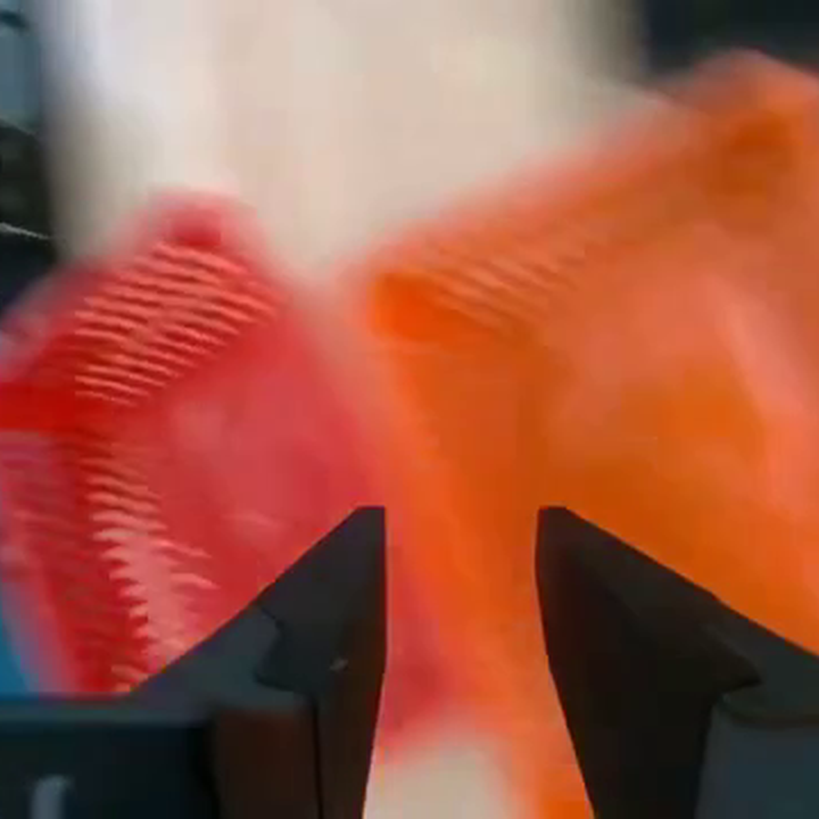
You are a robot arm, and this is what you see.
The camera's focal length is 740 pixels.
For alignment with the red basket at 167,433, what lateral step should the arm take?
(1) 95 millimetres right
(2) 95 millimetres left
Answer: (2) 95 millimetres left
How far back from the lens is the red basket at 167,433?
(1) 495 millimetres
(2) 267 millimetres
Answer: (2) 267 millimetres
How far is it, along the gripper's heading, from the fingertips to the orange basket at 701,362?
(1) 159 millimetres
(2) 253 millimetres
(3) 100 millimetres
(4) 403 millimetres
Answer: (3) 100 millimetres
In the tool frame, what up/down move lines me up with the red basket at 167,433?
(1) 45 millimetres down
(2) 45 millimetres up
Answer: (1) 45 millimetres down
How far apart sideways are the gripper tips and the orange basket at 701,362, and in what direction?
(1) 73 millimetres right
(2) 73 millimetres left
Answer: (1) 73 millimetres right
